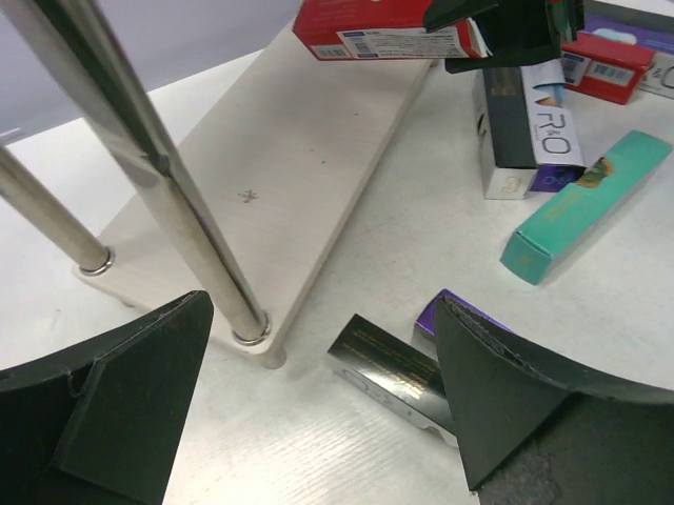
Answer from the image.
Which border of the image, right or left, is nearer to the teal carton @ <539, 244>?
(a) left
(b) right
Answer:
b
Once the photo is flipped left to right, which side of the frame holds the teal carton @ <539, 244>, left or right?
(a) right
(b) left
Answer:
b
